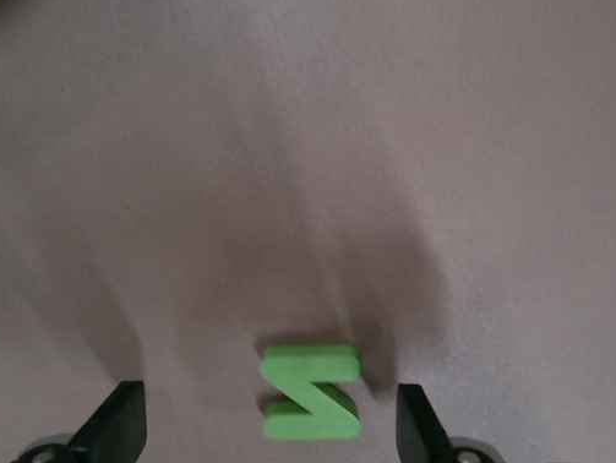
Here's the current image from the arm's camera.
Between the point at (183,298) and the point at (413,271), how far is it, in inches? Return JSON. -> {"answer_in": 3.0}
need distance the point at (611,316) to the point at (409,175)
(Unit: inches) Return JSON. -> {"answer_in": 3.2}
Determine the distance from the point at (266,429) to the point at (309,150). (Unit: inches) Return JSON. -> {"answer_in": 3.6}
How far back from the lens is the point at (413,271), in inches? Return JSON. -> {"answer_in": 6.0}
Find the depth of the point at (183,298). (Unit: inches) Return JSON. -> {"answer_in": 6.1}
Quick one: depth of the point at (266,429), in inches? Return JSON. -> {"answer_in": 6.1}
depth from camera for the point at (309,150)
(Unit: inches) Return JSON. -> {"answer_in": 5.7}
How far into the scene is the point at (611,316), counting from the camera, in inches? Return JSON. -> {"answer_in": 6.1}
